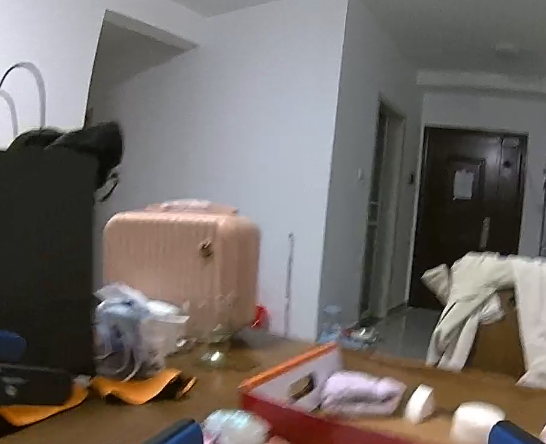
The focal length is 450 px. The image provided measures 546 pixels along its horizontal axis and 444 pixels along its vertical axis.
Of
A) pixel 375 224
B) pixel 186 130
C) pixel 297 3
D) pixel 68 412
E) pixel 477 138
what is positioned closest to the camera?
pixel 68 412

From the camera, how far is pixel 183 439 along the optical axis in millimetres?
114

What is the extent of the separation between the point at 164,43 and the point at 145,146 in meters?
0.955

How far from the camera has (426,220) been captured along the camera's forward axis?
481.3 cm

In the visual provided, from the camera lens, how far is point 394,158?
4279 millimetres

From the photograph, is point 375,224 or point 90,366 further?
point 375,224

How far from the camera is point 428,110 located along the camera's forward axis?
4.820m

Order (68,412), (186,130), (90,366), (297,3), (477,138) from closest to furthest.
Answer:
(68,412) → (90,366) → (297,3) → (186,130) → (477,138)

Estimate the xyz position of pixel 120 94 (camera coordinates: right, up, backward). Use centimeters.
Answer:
(-153.8, 131.5, -417.6)

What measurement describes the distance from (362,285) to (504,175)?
81.56 inches

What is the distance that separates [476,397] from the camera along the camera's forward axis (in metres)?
0.502

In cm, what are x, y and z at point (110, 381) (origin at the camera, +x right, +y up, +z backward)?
(-23.8, -21.1, -57.5)

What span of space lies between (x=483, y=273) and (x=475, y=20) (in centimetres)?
279.3

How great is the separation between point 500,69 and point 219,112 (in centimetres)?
280.4

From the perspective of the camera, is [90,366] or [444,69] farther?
[444,69]

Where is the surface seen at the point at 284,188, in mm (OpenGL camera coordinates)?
(75, 241, -3197)

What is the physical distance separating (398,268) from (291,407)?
4453 mm

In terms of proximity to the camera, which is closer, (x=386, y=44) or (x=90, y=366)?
(x=90, y=366)

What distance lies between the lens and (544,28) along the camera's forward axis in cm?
283.6

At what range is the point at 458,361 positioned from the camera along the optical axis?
113.2cm

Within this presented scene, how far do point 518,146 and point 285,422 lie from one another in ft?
15.684

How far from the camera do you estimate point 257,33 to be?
11.103 feet

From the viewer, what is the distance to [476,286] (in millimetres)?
1169
